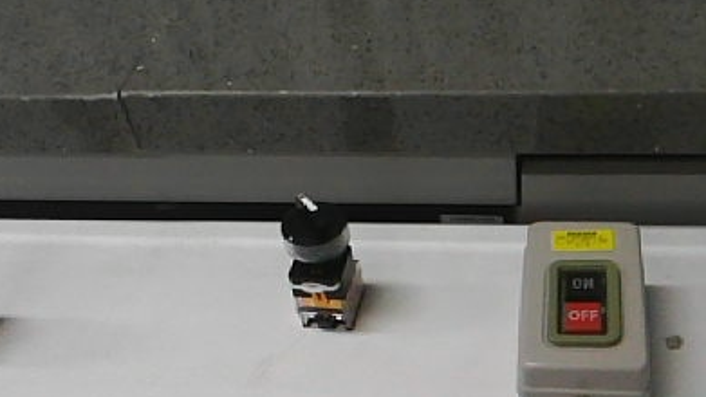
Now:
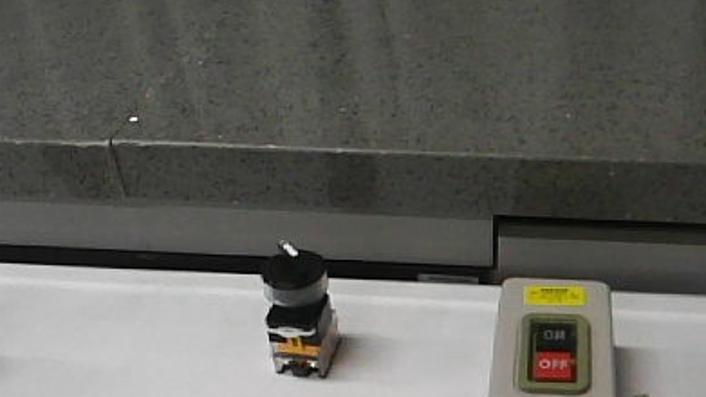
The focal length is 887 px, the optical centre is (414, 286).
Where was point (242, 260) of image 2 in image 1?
[262, 208]
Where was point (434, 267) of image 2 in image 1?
[457, 208]
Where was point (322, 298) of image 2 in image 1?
[344, 251]
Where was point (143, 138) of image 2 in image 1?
[151, 88]
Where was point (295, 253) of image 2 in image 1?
[314, 207]
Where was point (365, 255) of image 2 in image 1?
[386, 197]
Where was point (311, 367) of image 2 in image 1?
[337, 319]
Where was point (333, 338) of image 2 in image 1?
[357, 288]
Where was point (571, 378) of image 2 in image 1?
[601, 329]
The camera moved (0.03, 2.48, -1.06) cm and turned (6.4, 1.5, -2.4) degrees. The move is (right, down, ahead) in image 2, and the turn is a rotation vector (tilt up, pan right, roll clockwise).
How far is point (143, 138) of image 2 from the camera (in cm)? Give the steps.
In image 1: (151, 88)
Lens distortion: small
Without the rotation = (151, 88) rotated by (-6.4, -1.5, 2.4) degrees = (137, 178)
Disparity in y = 178 − 138 = 40 px
Pixels from centre = 178 − 286 = -108 px
Depth = (focal length × move down − pixels from centre × move ahead) ÷ disparity = (887 × 2.48 − (-108) × (-1.06)) ÷ 40 = (2199.76 − 114.48) ÷ 40 = 2085.28 ÷ 40 = 52.1 cm
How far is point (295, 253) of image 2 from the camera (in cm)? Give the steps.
In image 1: (314, 207)
Lens distortion: small
Without the rotation = (314, 207) rotated by (-6.4, -1.5, 2.4) degrees = (292, 302)
Disparity in y = 302 − 253 = 49 px
Pixels from centre = 302 − 286 = 16 px
Depth = (focal length × move down − pixels from centre × move ahead) ÷ disparity = (887 × 2.48 − 16 × (-1.06)) ÷ 49 = (2199.76 − (-16.96)) ÷ 49 = 2216.72 ÷ 49 = 45.2 cm
